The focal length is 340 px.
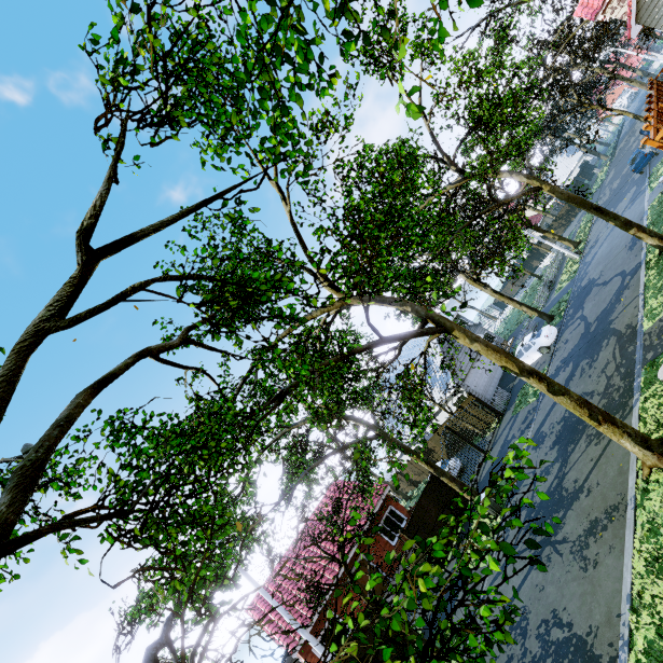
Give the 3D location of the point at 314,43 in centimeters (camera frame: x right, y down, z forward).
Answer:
(-17, -282, 334)

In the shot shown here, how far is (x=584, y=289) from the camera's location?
79.7ft

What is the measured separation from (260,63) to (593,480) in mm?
13926

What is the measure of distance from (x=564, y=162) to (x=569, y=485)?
261 ft

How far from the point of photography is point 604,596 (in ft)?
26.9

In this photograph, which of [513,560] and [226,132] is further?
[226,132]

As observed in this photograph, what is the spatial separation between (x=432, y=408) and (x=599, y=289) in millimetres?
16611

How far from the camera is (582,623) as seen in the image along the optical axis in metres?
8.29

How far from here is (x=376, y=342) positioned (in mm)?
10837

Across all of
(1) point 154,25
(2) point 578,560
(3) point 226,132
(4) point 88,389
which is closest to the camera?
(1) point 154,25

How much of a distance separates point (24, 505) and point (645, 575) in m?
11.4

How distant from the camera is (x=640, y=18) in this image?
54.6 ft

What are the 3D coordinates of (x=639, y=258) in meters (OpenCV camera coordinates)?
(16.51, -3.94, 18.51)

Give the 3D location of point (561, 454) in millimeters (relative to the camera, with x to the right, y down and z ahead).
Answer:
(9115, 4861, 13819)

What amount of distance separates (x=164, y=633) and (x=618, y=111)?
1876 inches

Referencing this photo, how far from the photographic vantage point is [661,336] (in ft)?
40.0

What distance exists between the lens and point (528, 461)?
2.86m

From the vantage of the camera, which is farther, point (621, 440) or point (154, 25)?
point (621, 440)

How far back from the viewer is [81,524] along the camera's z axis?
13.7ft

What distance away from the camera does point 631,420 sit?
1112 centimetres

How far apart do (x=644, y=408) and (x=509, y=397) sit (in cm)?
1487

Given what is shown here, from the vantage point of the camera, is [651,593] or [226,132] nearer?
[226,132]

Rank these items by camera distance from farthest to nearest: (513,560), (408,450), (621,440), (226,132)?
(408,450) → (621,440) → (226,132) → (513,560)
